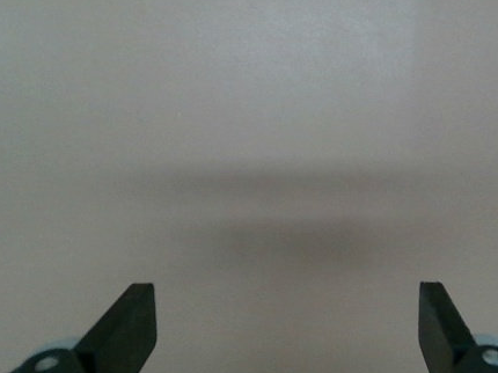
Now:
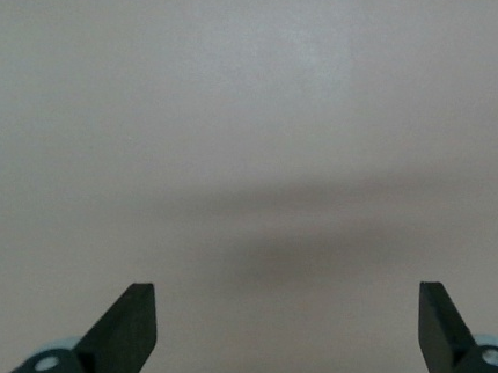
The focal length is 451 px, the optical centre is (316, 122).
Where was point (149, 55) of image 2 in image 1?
[208, 30]
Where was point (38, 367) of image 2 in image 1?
on the gripper
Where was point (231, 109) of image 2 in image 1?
[286, 94]
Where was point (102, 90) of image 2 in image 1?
[156, 63]
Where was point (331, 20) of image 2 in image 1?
[398, 13]
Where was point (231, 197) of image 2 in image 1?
[277, 184]
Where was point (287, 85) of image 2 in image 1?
[346, 75]
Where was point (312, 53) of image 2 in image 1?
[374, 45]
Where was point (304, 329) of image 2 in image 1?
[337, 324]
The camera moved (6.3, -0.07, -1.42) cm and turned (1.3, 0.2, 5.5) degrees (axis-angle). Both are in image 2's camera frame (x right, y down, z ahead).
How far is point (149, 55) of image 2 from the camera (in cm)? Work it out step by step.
Same point in image 1: (208, 30)
Lens distortion: small
With the camera's turn undone = (208, 30) rotated by (-1.3, -0.2, -5.5) degrees = (199, 51)
Shift in x = 199 - 149 = 50 px
Pixels from centre = 199 - 316 = -117 px
Depth = (focal length × move right - pixels from centre × move ahead) / shift = (451 × 6.3 - (-117) × (-1.42)) / 50 = (2841.3 - 166.14) / 50 = 2675.16 / 50 = 53.5 cm
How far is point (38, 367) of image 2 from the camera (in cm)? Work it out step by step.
Same point in image 1: it moves with the camera, so can't triangulate
Estimated depth ≈ 10.2 cm
